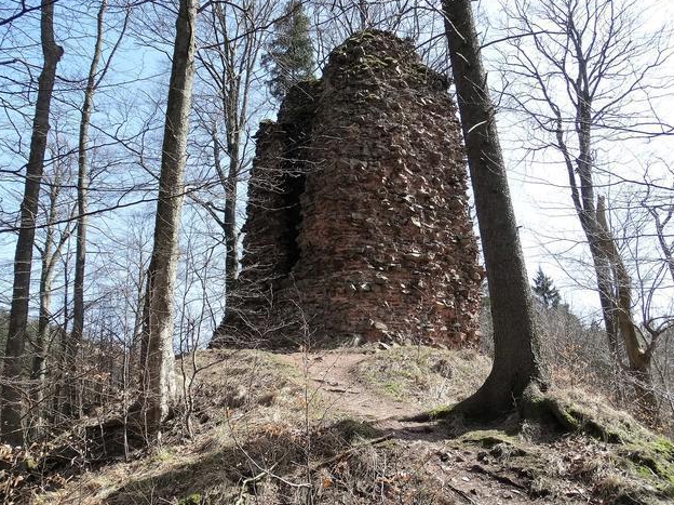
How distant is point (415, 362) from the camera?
7.77 metres

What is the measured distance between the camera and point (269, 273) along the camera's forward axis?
1083 centimetres

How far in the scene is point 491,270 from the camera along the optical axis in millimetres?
5434

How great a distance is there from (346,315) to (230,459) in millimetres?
4814

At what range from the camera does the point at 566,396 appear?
4.90 m

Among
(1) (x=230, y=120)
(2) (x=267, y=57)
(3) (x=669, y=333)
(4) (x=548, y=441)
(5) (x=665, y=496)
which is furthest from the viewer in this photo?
(2) (x=267, y=57)

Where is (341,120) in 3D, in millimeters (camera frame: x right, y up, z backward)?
(105, 2784, -10370)

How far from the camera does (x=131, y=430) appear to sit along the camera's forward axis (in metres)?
5.34

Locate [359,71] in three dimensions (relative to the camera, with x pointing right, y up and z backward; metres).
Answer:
(0.48, 3.93, -10.70)

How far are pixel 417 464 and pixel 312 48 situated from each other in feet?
60.6

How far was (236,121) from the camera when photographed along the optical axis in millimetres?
15673

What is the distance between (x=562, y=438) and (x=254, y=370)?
3745 mm

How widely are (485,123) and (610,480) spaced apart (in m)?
3.82

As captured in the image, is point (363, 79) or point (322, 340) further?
point (363, 79)

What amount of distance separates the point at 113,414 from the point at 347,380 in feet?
10.1

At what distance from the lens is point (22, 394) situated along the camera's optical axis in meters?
4.76

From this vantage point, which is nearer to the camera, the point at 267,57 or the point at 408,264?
the point at 408,264

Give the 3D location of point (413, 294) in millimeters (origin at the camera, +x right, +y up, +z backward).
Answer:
(1525, -844, -9786)

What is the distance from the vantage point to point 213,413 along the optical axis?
582 centimetres

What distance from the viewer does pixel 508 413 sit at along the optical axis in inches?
198

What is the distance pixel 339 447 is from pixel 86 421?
343 centimetres

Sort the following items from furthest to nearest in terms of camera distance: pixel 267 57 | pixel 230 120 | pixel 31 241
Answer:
1. pixel 267 57
2. pixel 230 120
3. pixel 31 241

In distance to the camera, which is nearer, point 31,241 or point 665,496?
point 665,496
